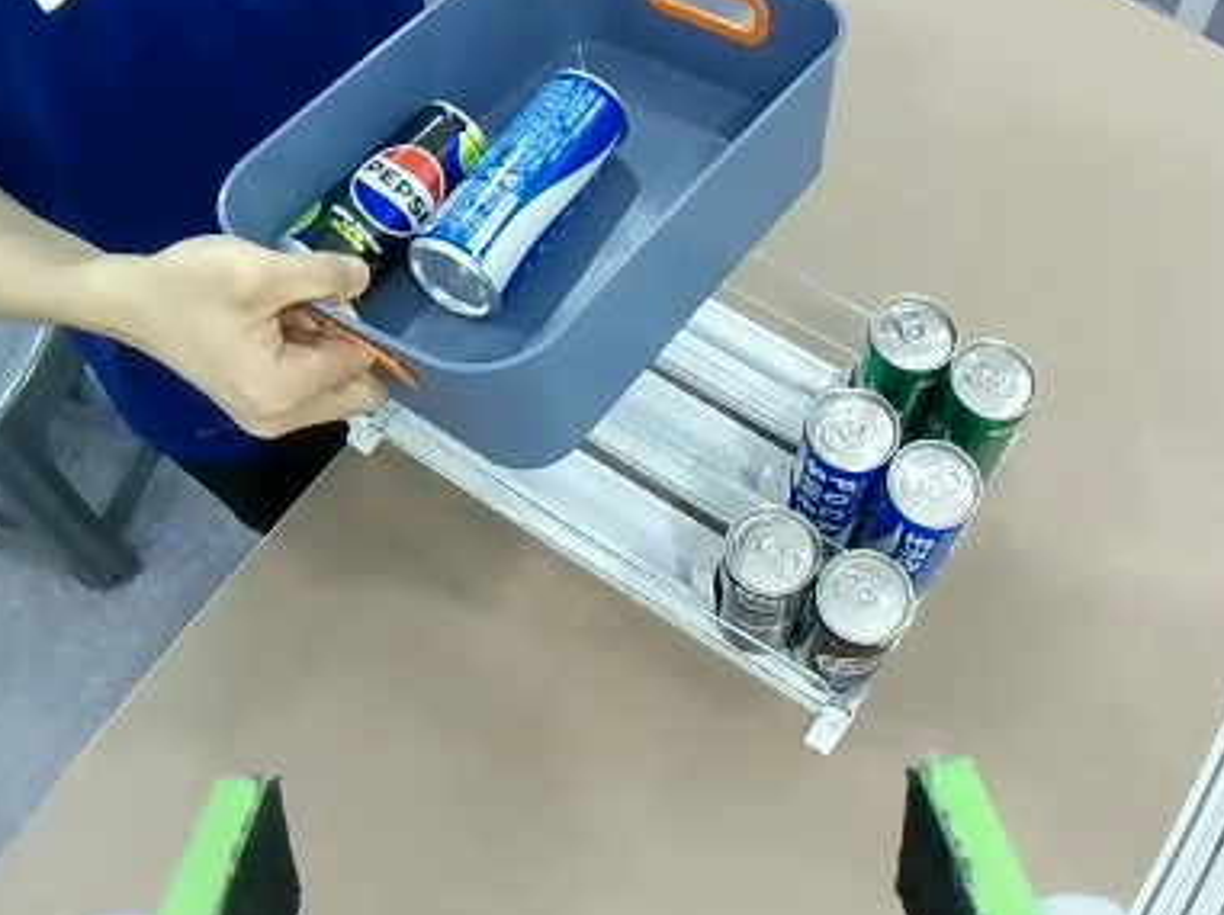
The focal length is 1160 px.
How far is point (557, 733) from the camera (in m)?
0.687
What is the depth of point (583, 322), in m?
0.484
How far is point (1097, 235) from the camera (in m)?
0.835
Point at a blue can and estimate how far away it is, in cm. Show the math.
Location: (522, 184)
Endpoints: (434, 300), (600, 80)
Span in the image = sqrt((600 - 434)^2 + (300 - 80)^2) = 276 px
Physical span ≈ 13.8 cm
Depth = focal length * physical span / span in the image = 1160 * 13.8 / 276 = 58.0 cm
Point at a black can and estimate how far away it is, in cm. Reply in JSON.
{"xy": [393, 191], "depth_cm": 54.0}
